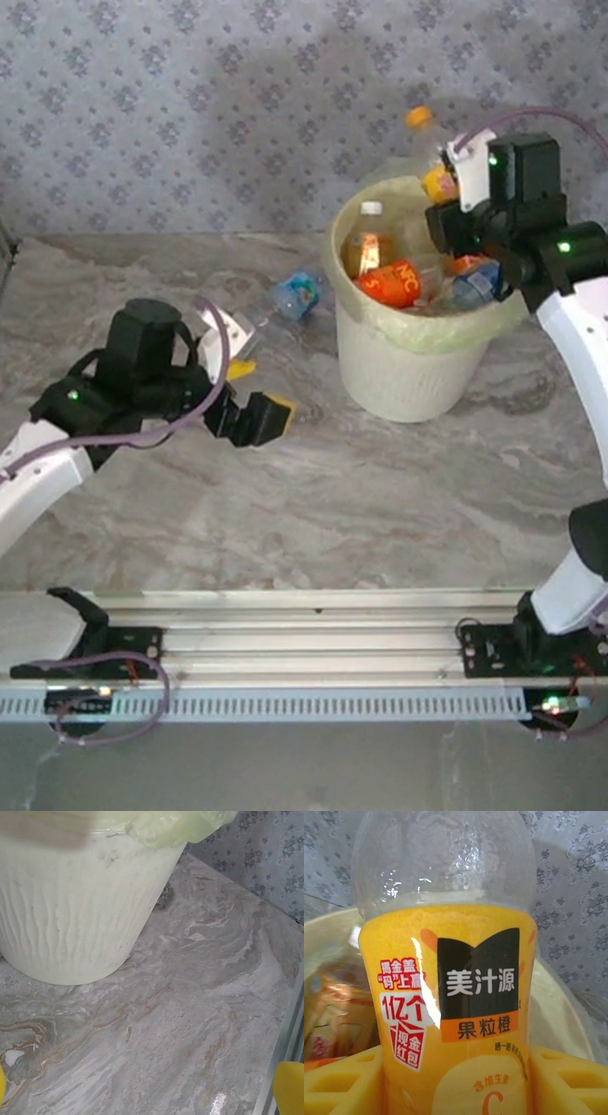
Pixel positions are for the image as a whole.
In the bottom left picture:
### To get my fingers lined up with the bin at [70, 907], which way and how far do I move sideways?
left: 6.1cm

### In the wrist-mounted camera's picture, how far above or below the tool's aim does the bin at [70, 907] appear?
up: 2.3cm

